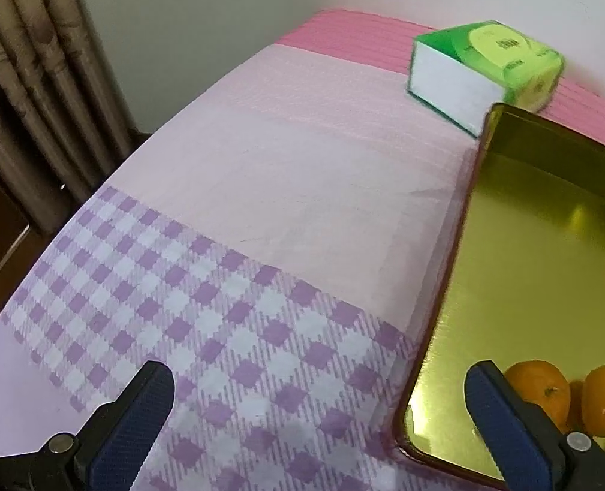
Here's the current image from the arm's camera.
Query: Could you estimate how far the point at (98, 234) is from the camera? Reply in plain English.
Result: The point at (98, 234) has a depth from the camera of 243 millimeters.
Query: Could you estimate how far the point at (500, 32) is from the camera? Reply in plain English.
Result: The point at (500, 32) has a depth from the camera of 266 millimeters.
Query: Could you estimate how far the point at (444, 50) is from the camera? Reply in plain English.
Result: The point at (444, 50) has a depth from the camera of 251 millimeters.
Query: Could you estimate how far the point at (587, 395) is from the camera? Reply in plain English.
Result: The point at (587, 395) has a depth from the camera of 136 millimeters.
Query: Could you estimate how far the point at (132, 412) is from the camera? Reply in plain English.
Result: The point at (132, 412) has a depth from the camera of 79 millimeters.
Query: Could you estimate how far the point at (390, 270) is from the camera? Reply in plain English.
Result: The point at (390, 270) has a depth from the camera of 209 millimeters.
